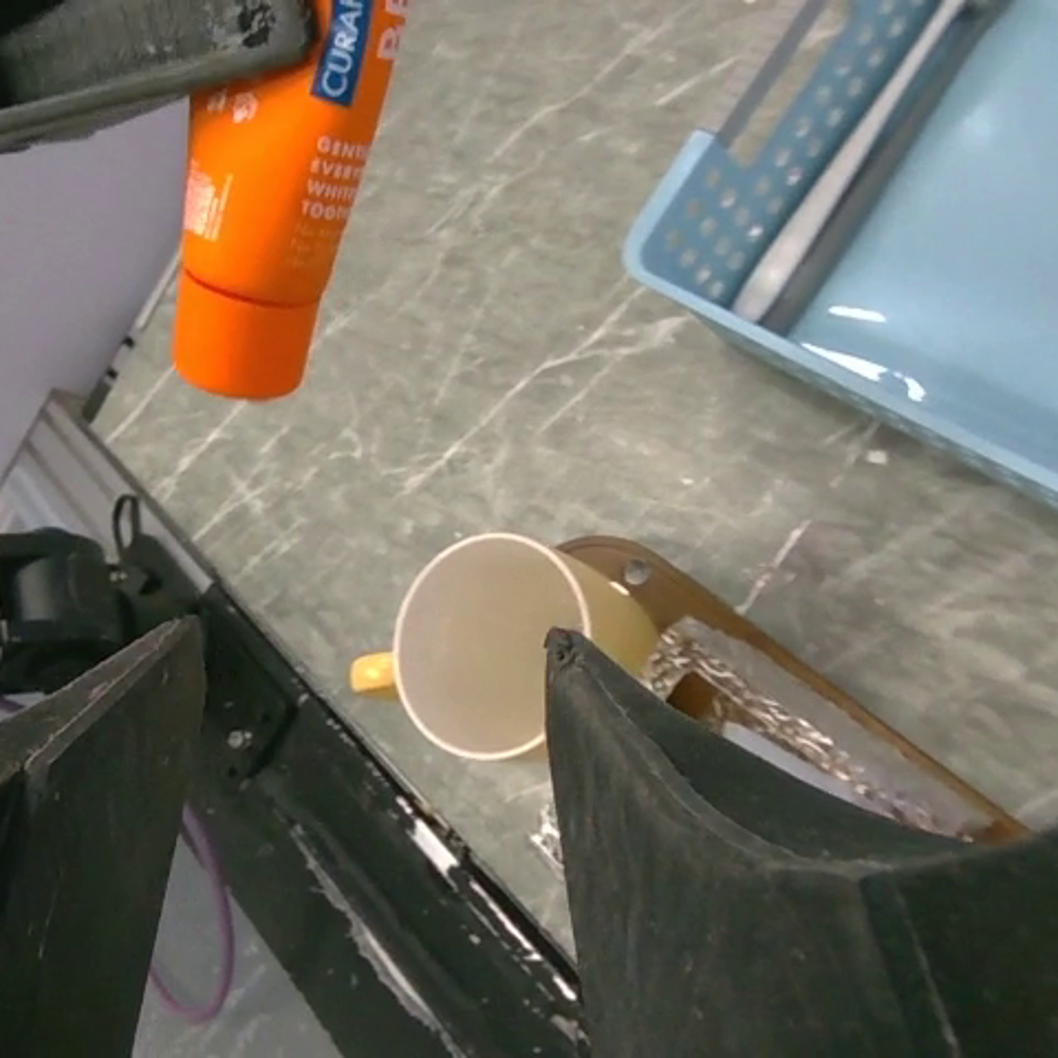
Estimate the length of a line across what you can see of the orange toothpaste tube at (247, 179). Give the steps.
Actual size ≈ 3.2 cm
Endpoints: (190, 163), (352, 209)
Apparent size = √((352 − 190)² + (209 − 163)²) = 168 px
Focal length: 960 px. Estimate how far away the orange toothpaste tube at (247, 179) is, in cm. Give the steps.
Distance from the camera = focal length × actual size / apparent size = 960 × 3.2 / 168 = 18.3 cm
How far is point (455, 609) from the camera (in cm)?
37.4
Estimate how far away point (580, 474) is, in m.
0.479
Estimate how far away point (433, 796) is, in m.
0.487
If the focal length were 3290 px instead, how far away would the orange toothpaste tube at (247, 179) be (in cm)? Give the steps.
Distance from the camera = focal length × actual size / apparent size = 3290 × 3.2 / 168 = 62.7 cm
